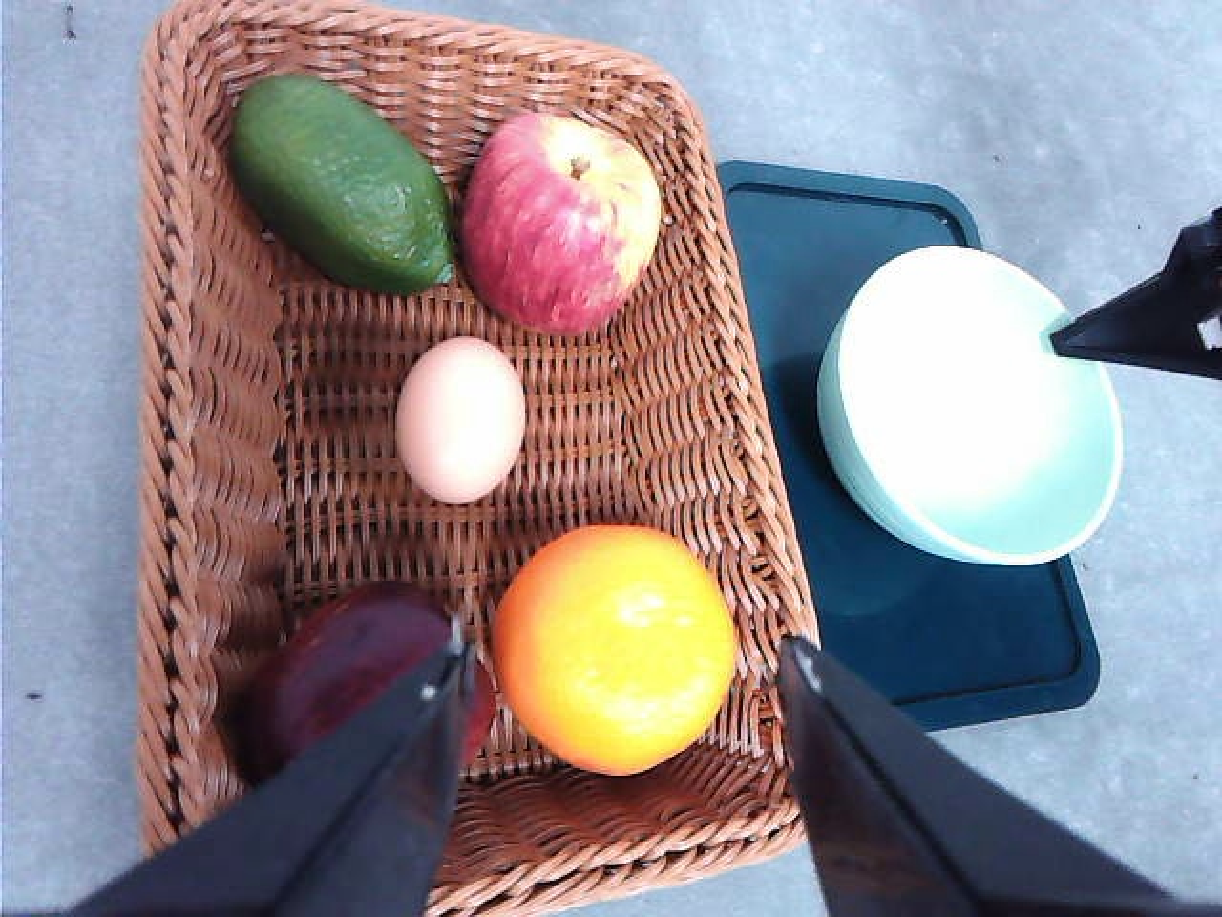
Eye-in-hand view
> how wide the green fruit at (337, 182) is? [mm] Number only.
55
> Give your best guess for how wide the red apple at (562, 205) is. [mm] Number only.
67
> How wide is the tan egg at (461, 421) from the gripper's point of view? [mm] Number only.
42
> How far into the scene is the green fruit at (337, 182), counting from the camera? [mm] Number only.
283
